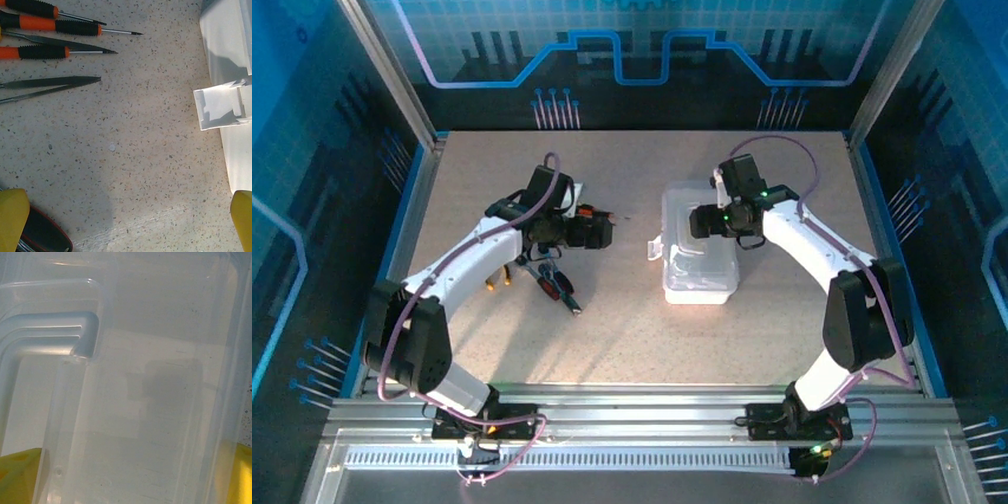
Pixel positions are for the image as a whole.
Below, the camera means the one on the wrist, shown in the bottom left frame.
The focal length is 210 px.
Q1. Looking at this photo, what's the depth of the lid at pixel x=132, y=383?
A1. Approx. 8 in

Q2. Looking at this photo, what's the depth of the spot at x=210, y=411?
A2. Approx. 8 in

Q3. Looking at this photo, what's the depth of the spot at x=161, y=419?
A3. Approx. 8 in

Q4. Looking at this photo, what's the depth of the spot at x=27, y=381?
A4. Approx. 9 in

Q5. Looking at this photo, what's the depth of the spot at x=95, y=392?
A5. Approx. 8 in

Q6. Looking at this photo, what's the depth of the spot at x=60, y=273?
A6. Approx. 9 in

